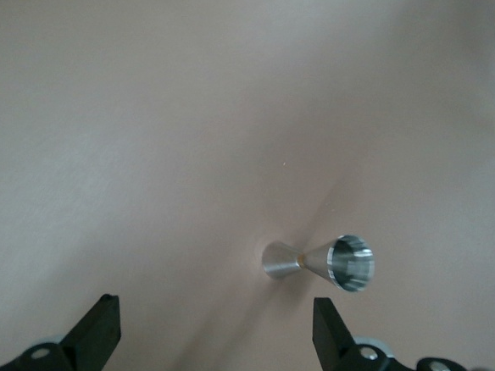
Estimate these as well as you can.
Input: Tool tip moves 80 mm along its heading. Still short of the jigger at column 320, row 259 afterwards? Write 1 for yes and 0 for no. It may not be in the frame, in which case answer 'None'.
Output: 1
